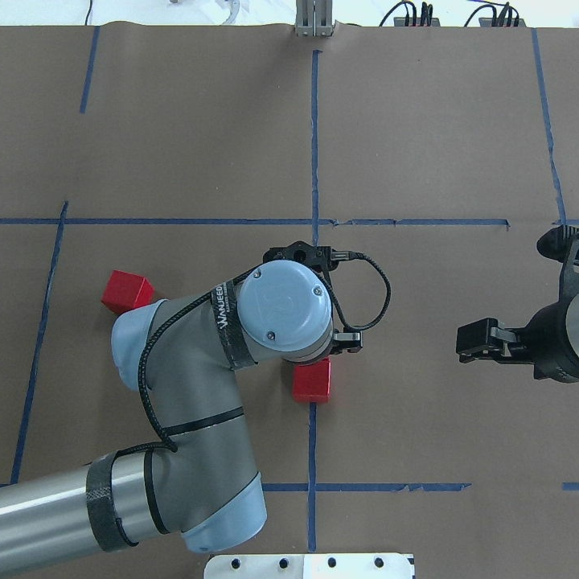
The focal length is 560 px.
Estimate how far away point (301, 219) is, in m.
0.901
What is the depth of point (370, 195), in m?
0.920
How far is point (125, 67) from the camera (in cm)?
99.5
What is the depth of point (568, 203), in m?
0.916
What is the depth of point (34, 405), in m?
0.792
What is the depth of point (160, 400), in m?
0.491
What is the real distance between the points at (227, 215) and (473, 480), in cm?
53.9
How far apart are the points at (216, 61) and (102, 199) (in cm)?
33.1
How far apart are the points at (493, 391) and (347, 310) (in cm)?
24.1
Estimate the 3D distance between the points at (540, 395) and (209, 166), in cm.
62.9
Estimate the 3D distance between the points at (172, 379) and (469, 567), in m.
0.489
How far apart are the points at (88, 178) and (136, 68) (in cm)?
23.0
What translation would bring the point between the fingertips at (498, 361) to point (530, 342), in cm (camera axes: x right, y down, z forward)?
-0.8, -3.3, -12.2
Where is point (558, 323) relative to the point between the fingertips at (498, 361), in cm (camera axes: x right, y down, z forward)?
0.5, -5.2, -15.3
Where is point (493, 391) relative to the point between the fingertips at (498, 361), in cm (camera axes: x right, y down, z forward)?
4.3, 6.4, 16.7
